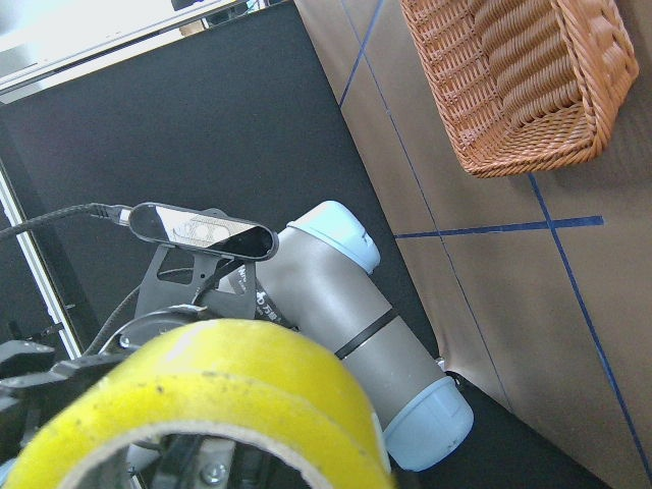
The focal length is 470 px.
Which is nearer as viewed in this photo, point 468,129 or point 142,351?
point 142,351

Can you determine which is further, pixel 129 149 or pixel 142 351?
pixel 129 149

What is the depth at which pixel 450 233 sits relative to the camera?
893mm

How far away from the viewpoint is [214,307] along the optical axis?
301 mm

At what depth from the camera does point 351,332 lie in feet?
1.301

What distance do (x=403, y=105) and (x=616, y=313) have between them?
503 millimetres

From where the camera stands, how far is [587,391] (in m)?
0.632

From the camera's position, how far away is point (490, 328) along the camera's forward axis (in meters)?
0.894

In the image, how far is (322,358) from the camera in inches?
5.21

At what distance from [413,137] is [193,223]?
0.653m

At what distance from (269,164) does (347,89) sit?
12.19 inches

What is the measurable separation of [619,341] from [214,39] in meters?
1.208

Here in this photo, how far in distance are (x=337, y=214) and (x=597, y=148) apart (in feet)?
0.734

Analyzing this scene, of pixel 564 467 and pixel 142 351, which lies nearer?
pixel 142 351

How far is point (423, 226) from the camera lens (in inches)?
40.99

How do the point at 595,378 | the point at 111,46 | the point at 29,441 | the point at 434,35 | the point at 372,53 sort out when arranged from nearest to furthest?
the point at 29,441 → the point at 434,35 → the point at 595,378 → the point at 372,53 → the point at 111,46

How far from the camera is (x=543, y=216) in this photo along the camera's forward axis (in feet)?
1.834

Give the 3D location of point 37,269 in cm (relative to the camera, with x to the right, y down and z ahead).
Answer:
(-75.3, 6.9, 122.1)

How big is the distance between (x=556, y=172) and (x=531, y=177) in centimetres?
4.9

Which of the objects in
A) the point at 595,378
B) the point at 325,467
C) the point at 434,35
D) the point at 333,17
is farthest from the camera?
the point at 333,17

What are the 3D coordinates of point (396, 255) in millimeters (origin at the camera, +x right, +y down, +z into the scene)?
(199, 35, 1350)

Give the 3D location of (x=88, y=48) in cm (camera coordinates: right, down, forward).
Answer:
(-62.8, -51.1, 123.4)

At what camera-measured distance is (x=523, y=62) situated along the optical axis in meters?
0.456
